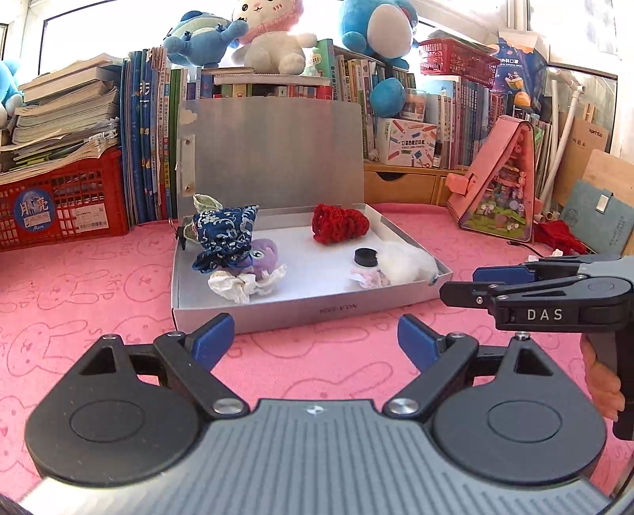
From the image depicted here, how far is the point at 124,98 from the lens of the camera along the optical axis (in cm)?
33.6

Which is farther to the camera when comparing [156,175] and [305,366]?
[156,175]

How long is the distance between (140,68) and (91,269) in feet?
0.993

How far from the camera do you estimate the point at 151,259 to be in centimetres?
34.9

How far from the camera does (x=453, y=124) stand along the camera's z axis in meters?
0.577

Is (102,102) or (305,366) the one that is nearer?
(305,366)

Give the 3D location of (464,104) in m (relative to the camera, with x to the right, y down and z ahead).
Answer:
(0.349, -0.342, 0.579)

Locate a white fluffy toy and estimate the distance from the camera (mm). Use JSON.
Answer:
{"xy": [404, 264], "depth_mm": 303}

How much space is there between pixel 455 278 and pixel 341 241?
17.2 centimetres

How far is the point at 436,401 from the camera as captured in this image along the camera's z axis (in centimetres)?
6.2

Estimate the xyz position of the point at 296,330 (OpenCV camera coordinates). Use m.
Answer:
(-0.019, 0.075, 0.265)

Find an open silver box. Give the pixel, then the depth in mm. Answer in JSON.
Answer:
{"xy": [317, 313], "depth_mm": 267}

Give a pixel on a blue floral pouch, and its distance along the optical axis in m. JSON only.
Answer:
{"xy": [226, 238], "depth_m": 0.289}

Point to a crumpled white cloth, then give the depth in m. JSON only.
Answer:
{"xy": [242, 283], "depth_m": 0.276}

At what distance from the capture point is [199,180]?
1.411 ft

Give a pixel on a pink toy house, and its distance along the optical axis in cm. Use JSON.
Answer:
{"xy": [499, 190], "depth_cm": 49.7}

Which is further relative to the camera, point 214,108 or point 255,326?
point 214,108

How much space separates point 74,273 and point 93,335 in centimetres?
14.2

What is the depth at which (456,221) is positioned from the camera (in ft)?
1.765

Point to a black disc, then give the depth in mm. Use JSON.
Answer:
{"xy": [365, 256], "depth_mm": 378}

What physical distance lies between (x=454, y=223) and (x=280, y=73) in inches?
17.70

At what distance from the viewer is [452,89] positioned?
1.772ft

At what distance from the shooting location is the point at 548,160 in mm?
638
